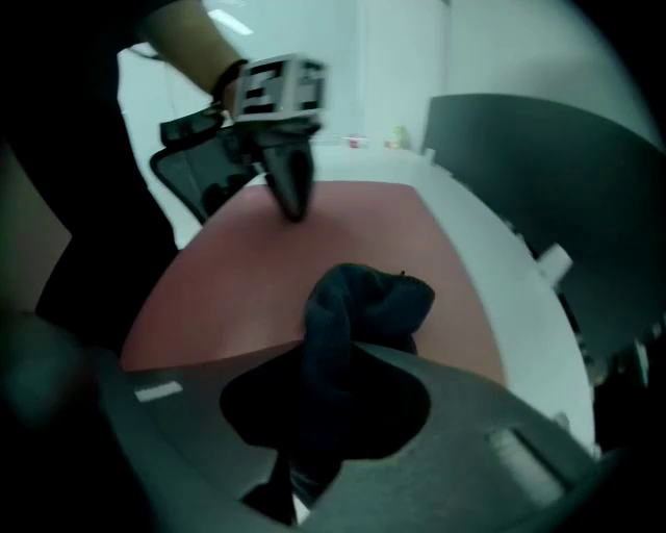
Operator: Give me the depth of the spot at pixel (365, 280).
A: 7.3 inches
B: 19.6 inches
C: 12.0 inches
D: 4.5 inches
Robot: D
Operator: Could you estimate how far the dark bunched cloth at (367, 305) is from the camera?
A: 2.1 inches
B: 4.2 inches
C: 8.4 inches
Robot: B
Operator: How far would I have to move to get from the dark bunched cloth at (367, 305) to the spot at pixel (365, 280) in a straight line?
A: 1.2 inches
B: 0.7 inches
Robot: B
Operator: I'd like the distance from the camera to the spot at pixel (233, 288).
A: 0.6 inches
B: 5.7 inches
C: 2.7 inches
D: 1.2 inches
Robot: B
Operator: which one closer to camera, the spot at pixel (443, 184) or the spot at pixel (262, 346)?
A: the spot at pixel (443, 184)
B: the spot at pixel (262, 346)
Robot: B
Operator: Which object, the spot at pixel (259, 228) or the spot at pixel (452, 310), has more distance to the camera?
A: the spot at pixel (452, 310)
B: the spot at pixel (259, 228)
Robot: B
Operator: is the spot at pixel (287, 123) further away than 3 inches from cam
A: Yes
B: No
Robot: A
